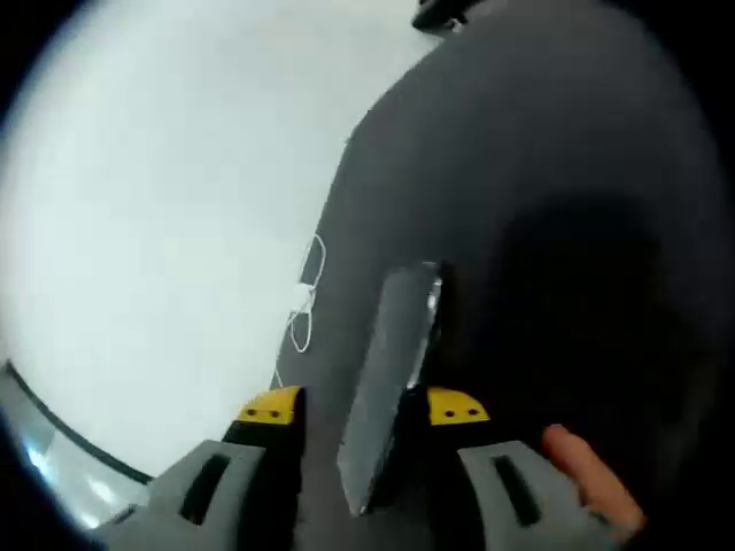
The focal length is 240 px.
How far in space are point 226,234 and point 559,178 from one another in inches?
21.13

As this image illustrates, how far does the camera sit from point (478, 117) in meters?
0.133

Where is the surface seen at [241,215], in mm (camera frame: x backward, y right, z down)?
(-457, -264, -129)

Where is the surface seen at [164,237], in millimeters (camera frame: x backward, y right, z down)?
(-389, -439, -85)

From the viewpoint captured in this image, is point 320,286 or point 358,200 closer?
point 358,200

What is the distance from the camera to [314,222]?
523 mm

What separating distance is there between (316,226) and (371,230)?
308 mm

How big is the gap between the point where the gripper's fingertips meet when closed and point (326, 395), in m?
0.136

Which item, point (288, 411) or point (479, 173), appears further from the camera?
point (479, 173)

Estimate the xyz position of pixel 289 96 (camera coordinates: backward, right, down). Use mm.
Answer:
(-440, -181, -425)

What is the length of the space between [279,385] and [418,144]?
19.48 inches

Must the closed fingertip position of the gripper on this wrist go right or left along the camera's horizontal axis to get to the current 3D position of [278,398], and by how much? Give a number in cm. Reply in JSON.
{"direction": "left", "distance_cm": 4.8}

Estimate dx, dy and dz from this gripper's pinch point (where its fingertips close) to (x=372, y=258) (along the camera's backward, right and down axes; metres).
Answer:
(-0.098, -0.005, -0.071)

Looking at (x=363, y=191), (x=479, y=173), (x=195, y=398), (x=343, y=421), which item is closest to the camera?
(x=479, y=173)

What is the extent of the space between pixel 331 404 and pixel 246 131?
54.7 cm

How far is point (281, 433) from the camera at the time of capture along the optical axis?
0.217ft

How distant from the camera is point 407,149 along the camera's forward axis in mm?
225

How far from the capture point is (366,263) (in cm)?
23.6

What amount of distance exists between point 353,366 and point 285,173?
1.455ft

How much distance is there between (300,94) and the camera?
448 mm

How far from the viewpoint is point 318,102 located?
470mm

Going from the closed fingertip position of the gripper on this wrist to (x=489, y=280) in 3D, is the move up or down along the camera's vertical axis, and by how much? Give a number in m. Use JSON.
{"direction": "up", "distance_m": 0.053}

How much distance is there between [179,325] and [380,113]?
0.617 meters

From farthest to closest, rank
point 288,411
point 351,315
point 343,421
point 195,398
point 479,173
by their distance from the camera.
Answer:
point 195,398, point 351,315, point 343,421, point 479,173, point 288,411

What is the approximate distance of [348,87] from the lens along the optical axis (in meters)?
0.488

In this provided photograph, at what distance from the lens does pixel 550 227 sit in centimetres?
7.8

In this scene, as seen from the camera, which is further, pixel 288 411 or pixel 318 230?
pixel 318 230
